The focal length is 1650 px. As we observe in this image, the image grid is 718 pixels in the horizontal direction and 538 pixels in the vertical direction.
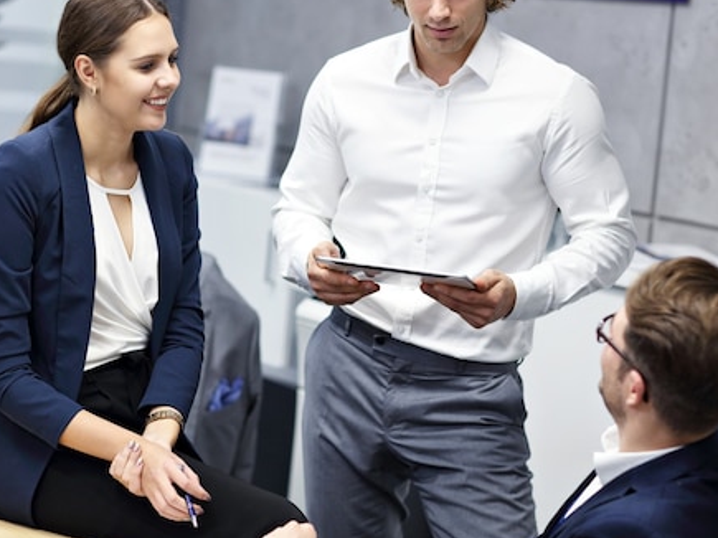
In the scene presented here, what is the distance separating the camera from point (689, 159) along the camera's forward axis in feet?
14.7

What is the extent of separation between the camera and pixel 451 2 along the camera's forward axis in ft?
9.00

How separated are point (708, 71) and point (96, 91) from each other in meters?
2.23

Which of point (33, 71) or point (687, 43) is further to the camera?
point (33, 71)

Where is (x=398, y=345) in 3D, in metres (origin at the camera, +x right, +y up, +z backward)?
(0.07, -0.13, -2.83)

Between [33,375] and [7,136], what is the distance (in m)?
3.92

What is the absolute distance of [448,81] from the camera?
9.43ft

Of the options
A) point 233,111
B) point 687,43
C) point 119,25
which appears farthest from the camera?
point 233,111

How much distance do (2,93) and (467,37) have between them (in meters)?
3.81

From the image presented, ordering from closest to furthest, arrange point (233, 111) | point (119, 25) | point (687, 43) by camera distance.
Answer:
point (119, 25)
point (687, 43)
point (233, 111)

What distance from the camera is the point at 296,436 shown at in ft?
15.2

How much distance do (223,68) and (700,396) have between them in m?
4.29

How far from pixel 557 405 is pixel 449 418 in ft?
4.29

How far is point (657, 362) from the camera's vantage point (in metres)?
1.89

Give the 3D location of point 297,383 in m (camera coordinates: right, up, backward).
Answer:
(-0.17, -0.33, -4.72)

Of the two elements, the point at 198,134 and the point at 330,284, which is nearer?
the point at 330,284

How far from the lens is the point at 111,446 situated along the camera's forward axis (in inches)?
100

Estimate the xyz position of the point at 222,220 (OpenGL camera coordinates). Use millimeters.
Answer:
(-457, 162, -5500)

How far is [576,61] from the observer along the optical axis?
15.8 feet

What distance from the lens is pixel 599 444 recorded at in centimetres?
392

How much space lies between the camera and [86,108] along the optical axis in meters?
2.68

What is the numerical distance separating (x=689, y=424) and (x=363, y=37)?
3.88 meters

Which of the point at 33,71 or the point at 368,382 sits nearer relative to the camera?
the point at 368,382
